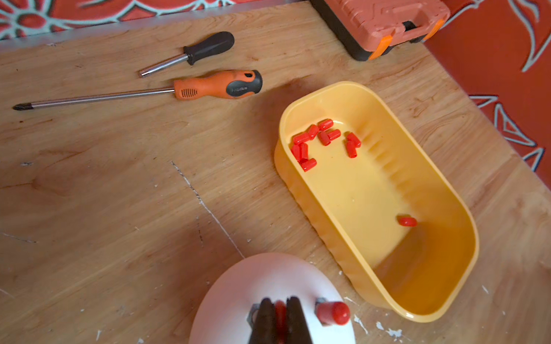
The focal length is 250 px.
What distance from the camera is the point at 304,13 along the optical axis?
0.457 meters

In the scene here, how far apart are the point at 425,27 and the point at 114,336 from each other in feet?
2.136

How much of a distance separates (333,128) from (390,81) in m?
0.186

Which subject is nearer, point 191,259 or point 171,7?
point 191,259

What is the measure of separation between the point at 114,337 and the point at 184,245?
8.4 centimetres

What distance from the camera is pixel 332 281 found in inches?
10.92

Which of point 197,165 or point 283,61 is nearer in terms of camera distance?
point 197,165

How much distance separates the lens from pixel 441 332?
0.291 meters

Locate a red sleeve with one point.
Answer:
(280, 315)

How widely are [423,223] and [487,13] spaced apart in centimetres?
48.1

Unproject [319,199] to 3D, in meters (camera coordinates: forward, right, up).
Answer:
(0.241, 0.043, -0.025)

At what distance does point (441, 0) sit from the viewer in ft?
1.832

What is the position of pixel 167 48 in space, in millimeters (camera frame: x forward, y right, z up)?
(335, -146, 157)

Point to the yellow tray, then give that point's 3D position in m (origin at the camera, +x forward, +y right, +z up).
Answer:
[380, 195], at (0.341, 0.145, -0.030)

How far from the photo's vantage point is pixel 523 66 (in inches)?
19.46

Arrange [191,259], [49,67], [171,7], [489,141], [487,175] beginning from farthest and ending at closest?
1. [489,141]
2. [487,175]
3. [171,7]
4. [49,67]
5. [191,259]

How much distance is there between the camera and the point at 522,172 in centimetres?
46.6

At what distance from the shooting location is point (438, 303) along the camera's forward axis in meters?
0.235

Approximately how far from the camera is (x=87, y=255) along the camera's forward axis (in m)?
0.223
